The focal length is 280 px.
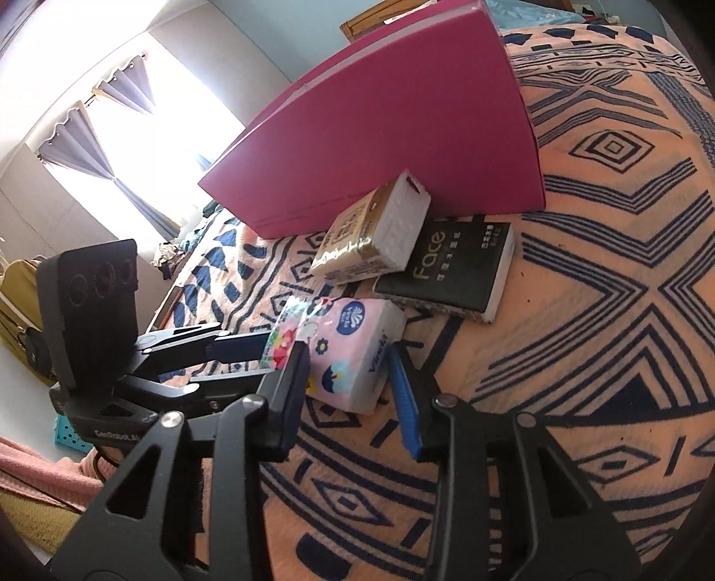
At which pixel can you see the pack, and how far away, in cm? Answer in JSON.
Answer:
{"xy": [352, 335], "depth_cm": 11.8}

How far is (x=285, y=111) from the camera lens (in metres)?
0.127

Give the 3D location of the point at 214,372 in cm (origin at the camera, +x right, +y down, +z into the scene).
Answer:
(-12.0, 8.4, 22.0)

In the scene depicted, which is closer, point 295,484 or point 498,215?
point 295,484

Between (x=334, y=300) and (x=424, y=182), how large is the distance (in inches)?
3.17

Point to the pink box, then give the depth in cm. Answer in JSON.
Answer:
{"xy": [393, 133], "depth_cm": 11.9}

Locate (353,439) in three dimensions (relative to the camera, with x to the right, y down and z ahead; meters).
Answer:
(0.003, 0.076, 0.115)

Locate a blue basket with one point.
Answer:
[67,436]

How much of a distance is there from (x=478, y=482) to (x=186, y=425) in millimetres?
80

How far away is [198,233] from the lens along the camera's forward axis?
198.2 centimetres

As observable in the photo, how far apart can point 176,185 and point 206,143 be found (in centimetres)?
49.1

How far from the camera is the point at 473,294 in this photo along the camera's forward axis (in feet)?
0.340

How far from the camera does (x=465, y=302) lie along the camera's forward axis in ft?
0.343

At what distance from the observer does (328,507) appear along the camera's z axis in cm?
9.7

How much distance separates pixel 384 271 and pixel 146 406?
0.480 feet

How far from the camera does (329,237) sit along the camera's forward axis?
0.174 meters

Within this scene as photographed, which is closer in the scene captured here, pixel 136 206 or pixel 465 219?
pixel 465 219

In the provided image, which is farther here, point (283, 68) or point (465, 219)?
point (283, 68)

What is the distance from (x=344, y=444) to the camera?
0.116 m

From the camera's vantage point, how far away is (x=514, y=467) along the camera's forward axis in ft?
0.168
